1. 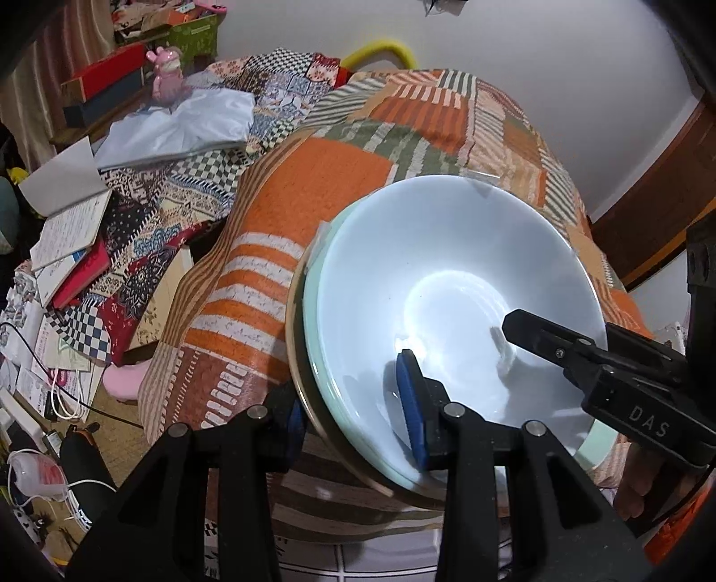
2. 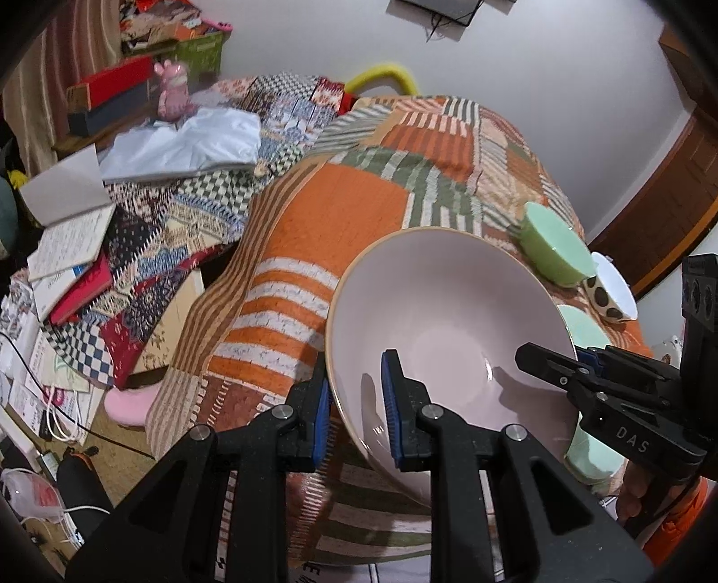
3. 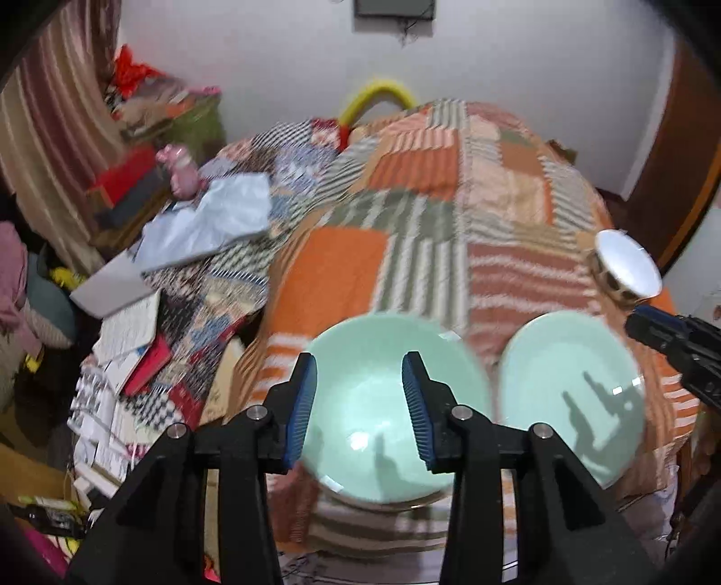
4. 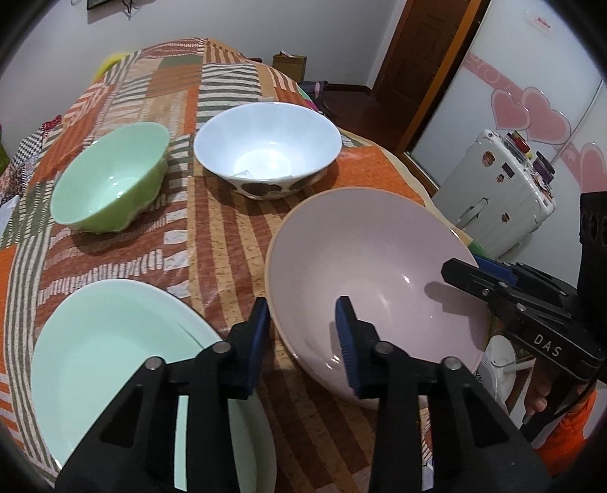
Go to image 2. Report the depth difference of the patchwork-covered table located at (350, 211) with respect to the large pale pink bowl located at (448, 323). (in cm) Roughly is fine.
roughly 9 cm
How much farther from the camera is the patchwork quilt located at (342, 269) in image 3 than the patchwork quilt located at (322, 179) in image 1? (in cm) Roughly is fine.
7 cm
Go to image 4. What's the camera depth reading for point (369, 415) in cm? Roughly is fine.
roughly 11 cm
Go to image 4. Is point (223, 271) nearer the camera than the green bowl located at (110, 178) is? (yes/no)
yes
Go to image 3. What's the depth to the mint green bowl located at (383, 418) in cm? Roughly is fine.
roughly 19 cm
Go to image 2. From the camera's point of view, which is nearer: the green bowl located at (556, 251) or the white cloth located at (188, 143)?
the green bowl
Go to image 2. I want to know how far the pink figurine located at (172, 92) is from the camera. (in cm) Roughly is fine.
roughly 51 cm
